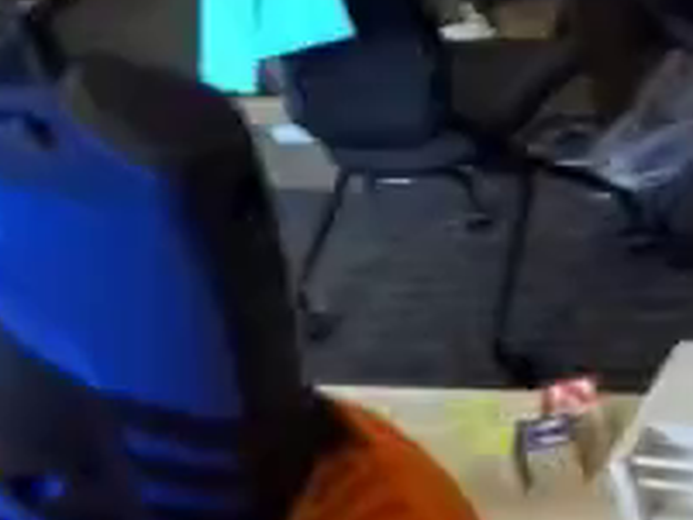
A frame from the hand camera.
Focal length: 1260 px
The surface at [439, 201] has a depth from the camera of 3.30m.
Measured in 3D, the distance from the surface at [605, 208] to the surface at [632, 146] is 0.17m.
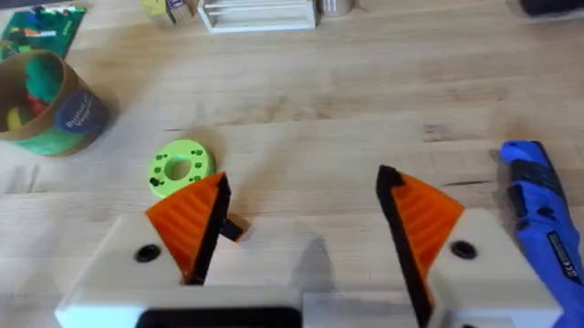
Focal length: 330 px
The surface at [17, 100] has a depth from the camera of 0.50m.
Measured in 3D, the distance from the surface at [484, 106] to the surface at [345, 45] is 0.22m.
